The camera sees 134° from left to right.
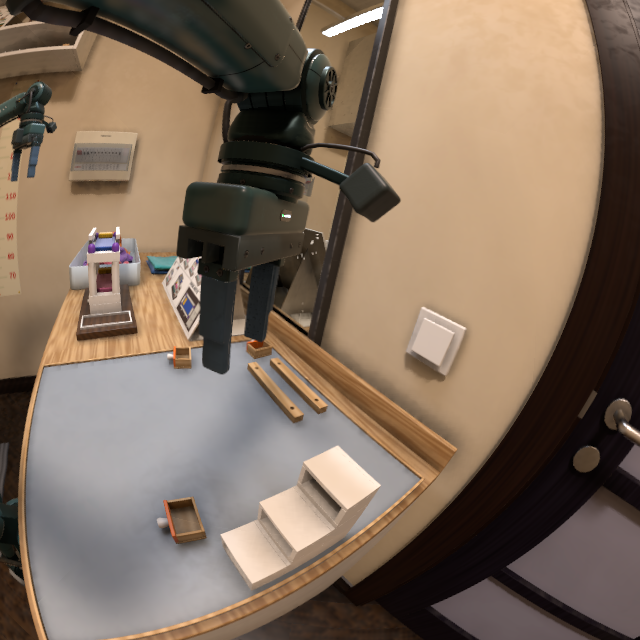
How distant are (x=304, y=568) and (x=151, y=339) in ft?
1.74

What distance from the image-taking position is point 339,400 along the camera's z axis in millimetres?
494

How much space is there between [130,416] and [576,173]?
0.69 metres

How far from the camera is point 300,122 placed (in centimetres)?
14.4

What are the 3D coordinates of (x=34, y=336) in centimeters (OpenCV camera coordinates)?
(-156.3, 9.0, 91.7)

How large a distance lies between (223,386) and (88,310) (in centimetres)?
44.6

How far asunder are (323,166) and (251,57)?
8.0 centimetres

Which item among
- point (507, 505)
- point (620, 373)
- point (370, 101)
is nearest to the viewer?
point (620, 373)

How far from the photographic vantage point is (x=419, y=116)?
36.1cm

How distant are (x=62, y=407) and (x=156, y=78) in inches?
59.29

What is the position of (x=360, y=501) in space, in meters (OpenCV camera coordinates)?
(0.032, 0.142, 0.181)

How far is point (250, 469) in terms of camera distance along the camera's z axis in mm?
304

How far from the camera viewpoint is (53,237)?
2.787 feet

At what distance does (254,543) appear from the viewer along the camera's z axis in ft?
0.61

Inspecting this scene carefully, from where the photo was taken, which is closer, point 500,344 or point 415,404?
point 500,344

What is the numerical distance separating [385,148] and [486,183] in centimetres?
20.6

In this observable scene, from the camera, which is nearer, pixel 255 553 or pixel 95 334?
pixel 255 553

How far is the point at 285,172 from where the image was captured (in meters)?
0.15

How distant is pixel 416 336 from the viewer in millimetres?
410

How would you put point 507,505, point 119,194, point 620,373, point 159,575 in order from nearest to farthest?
1. point 159,575
2. point 620,373
3. point 507,505
4. point 119,194

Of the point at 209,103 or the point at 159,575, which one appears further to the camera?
the point at 209,103

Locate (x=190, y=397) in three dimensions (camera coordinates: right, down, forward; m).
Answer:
(-0.208, 0.124, 0.396)

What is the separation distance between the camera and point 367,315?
1.656ft
